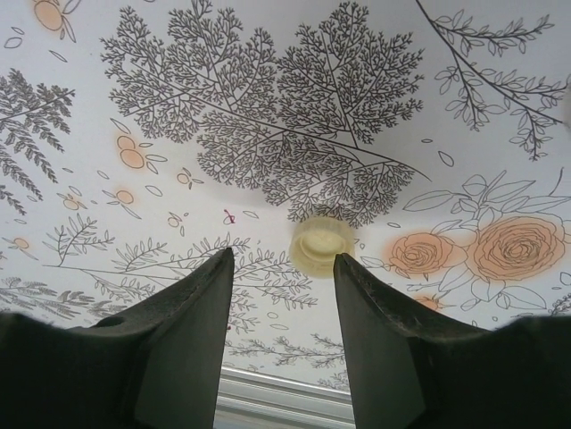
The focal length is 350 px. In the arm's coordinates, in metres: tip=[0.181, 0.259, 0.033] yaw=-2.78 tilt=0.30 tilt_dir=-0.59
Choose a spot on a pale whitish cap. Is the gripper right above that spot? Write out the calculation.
Pale whitish cap: at (319, 237)
Spot straight below the gripper: (292, 224)
Offset right in the picture ≈ 0.014 m
Offset up in the picture ≈ -0.003 m
Picture right, in the arm's axes = (cos(yaw), sin(yaw)) = (cos(-2.78), sin(-2.78)) = (-0.935, -0.354)
Picture up, in the arm's axes = (-sin(yaw), cos(yaw)) = (0.354, -0.935)
Move = offset right × picture right + offset up × picture up = 0.014 × (-0.935, -0.354) + (-0.003) × (0.354, -0.935) = (-0.014, -0.002) m
Target = tip + move = (0.181, 0.259) + (-0.014, -0.002) = (0.167, 0.257) m
Distance to move = √((-0.014)² + (-0.002)²) = 0.014 m
Lined up (within 0.02 m)? 0.014 < 0.02, so yes
